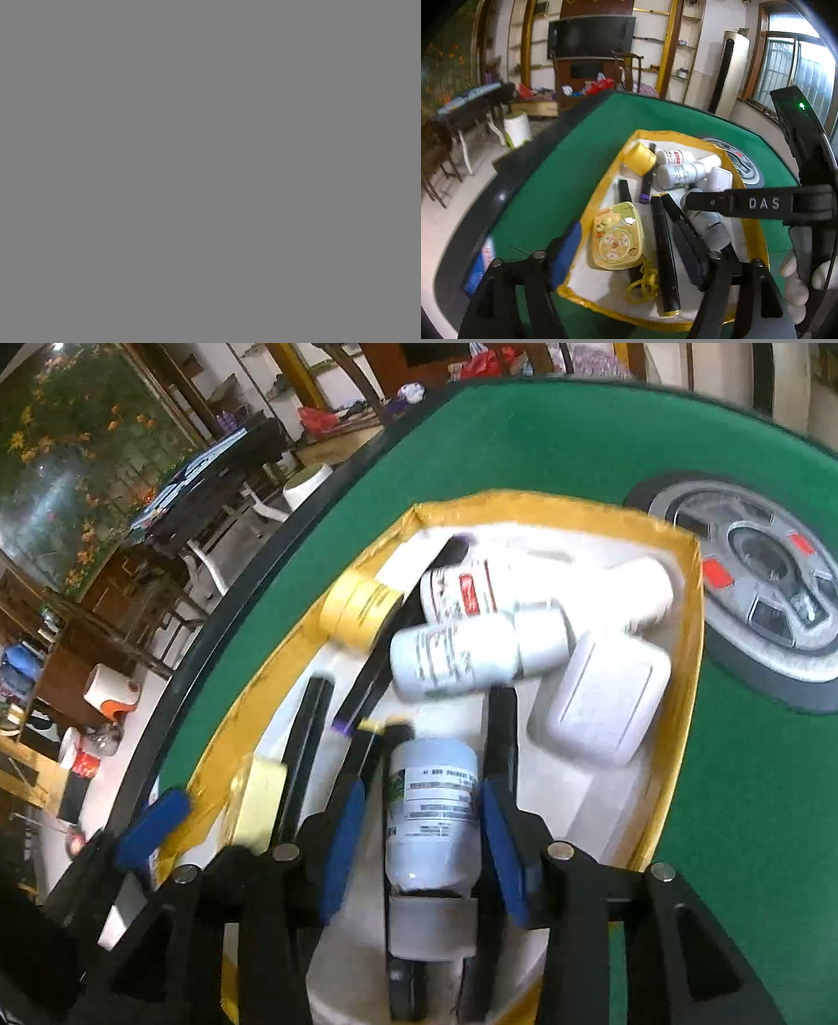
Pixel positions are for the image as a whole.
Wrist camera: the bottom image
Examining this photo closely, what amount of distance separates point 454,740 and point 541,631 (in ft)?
0.199

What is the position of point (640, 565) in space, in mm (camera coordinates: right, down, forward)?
(106, -57, 139)

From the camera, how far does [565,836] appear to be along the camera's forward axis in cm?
12.6

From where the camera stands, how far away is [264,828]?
6.02 inches

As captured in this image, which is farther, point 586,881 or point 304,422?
point 304,422

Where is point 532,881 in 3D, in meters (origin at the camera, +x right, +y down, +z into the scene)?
(0.026, 0.046, 0.071)

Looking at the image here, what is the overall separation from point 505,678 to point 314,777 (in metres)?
0.112

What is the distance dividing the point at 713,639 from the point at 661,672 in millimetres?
79

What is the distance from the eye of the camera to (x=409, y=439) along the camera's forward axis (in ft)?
1.251

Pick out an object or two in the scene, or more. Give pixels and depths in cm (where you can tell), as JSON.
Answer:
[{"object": "tray", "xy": [677, 717]}, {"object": "bottle", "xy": [432, 809], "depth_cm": 12.3}]

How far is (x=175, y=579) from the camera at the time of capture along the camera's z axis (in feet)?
5.163

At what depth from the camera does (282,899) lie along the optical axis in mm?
61

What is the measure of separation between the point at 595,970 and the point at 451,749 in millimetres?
98

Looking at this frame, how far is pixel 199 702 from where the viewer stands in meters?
0.260

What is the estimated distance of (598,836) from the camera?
0.392 ft

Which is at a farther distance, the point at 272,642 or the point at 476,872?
the point at 272,642

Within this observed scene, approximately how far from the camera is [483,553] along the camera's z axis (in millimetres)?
206

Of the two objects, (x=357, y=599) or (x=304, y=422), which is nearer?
(x=357, y=599)
